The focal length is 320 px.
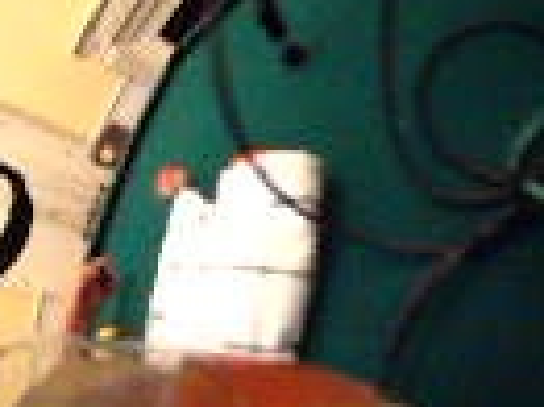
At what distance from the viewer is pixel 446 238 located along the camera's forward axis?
0.177m

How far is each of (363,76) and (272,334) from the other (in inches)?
9.87

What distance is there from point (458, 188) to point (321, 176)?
10.9 cm

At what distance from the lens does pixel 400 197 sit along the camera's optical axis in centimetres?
21.6

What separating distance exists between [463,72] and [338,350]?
22.3 cm

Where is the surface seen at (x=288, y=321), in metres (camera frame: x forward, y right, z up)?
(0.217, 0.013, -0.085)

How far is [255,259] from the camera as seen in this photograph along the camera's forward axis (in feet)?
0.765

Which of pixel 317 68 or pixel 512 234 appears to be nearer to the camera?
pixel 512 234

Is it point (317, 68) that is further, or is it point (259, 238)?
point (317, 68)

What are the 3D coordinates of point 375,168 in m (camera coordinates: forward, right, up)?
(0.244, 0.082, 0.029)

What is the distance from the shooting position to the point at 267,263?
0.229m

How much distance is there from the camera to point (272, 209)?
247 millimetres

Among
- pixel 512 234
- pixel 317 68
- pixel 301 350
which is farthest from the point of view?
pixel 317 68

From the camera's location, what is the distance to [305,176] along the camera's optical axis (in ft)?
0.822

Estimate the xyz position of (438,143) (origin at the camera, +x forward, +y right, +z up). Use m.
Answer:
(0.203, 0.115, 0.043)

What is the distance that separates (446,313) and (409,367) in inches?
1.53

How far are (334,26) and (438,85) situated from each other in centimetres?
20.7

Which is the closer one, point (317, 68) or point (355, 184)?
point (355, 184)

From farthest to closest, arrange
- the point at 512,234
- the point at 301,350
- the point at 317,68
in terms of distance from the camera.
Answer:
the point at 317,68, the point at 301,350, the point at 512,234

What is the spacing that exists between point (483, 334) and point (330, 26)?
15.14 inches

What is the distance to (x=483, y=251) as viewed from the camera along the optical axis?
0.510 ft

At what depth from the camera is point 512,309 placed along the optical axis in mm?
131

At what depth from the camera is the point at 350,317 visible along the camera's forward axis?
0.208m
